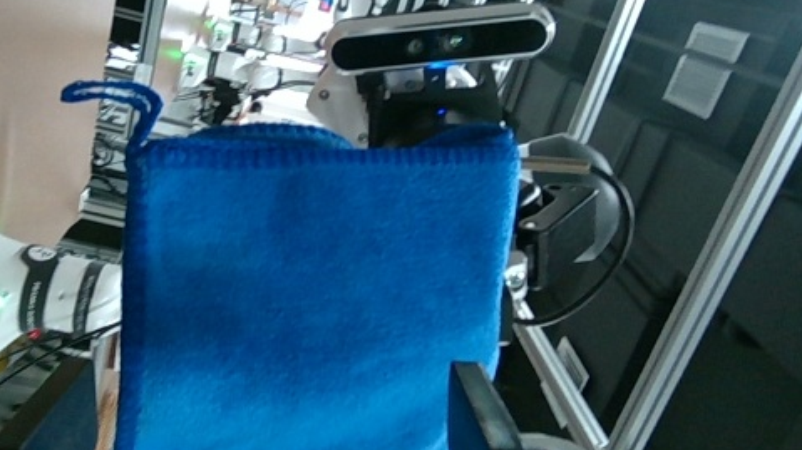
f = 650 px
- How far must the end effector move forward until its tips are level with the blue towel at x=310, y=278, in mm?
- 6mm
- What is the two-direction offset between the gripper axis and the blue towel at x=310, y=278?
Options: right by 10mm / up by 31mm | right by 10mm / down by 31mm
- right by 10mm / up by 31mm
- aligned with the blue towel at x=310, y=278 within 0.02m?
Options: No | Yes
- No
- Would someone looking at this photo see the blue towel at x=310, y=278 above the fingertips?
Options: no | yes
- yes
